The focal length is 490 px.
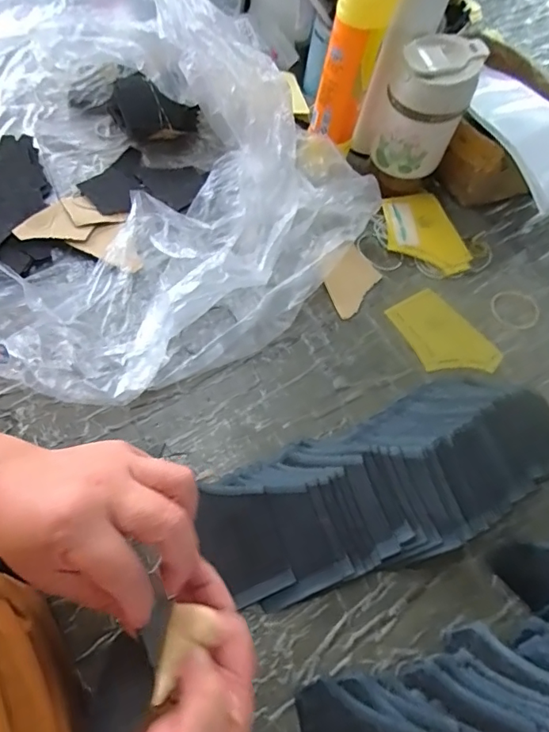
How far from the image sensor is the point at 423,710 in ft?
1.17

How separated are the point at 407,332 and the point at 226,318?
18.6cm

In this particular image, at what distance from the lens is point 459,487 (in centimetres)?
40.8

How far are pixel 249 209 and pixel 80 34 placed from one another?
249mm

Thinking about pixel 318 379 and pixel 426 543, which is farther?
pixel 318 379

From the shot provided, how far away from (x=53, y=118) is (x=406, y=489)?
0.60 metres

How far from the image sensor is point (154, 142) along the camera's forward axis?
1.890ft

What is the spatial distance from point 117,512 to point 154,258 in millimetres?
328

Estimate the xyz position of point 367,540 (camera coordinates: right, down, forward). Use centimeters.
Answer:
(6.7, 13.2, 40.1)

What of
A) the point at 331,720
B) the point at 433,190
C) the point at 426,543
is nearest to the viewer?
the point at 331,720

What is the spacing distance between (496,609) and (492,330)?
26.0 centimetres

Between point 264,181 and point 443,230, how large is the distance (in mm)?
229

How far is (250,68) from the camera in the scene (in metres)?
0.43

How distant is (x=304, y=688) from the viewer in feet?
1.20

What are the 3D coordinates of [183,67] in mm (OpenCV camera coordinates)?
(-98, -313, 489)

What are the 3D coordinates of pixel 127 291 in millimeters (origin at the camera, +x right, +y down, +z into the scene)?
(-148, -76, 470)

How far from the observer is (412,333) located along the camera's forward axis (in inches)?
20.69

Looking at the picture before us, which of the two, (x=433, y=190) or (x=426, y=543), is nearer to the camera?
(x=426, y=543)

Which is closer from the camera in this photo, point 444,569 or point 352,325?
point 444,569

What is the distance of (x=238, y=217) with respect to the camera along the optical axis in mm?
470

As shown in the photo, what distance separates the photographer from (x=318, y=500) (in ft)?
1.34

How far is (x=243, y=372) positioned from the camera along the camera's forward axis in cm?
47.3

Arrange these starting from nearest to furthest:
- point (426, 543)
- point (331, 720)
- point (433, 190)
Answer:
1. point (331, 720)
2. point (426, 543)
3. point (433, 190)
